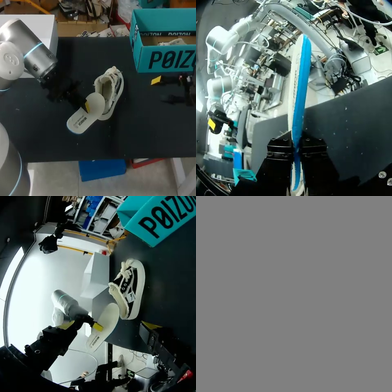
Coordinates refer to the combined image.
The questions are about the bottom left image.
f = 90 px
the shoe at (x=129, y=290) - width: 135mm
